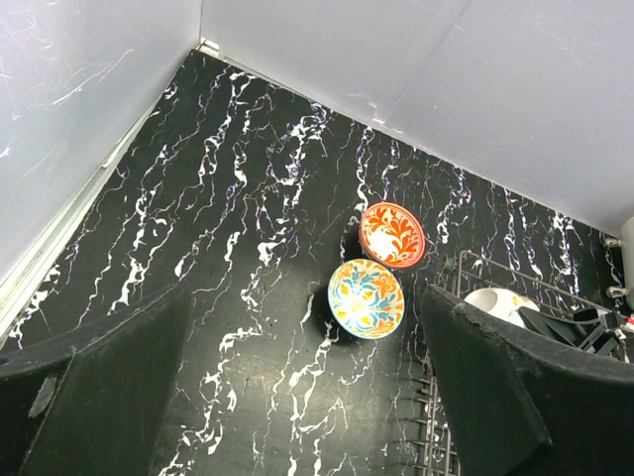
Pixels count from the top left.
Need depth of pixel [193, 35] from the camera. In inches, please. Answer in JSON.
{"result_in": 28.5}

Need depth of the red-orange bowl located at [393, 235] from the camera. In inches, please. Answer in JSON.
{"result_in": 26.2}

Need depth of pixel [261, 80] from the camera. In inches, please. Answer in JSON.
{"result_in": 29.6}

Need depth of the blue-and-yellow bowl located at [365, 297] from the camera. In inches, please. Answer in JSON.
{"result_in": 24.0}

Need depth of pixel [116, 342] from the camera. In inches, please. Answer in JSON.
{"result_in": 3.7}

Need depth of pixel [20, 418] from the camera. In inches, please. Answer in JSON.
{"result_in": 2.5}

